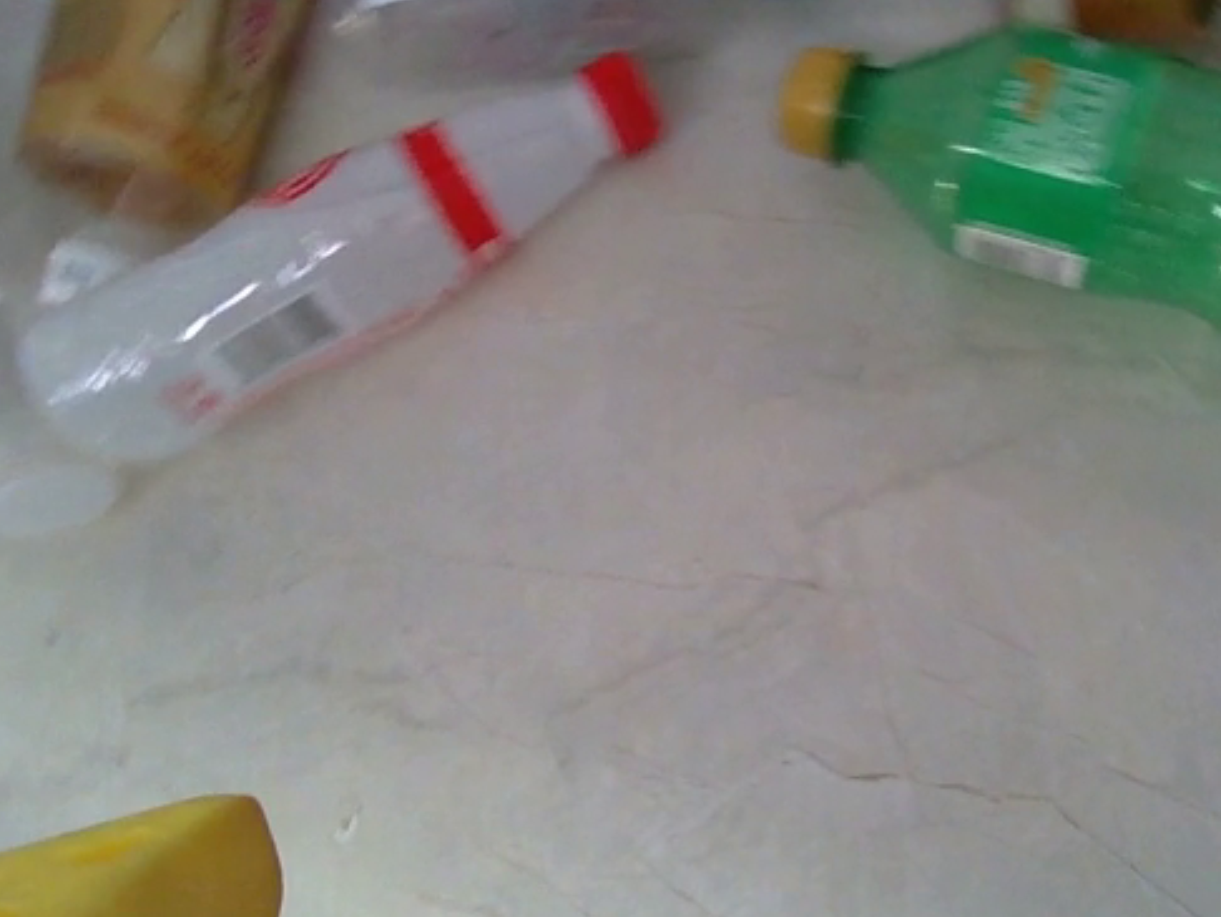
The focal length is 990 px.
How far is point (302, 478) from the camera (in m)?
0.330
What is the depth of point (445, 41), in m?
0.321
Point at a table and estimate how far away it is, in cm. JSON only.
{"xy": [837, 621], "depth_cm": 27.6}
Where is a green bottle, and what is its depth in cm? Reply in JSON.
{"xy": [1136, 169], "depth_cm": 23.0}
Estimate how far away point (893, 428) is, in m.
0.286
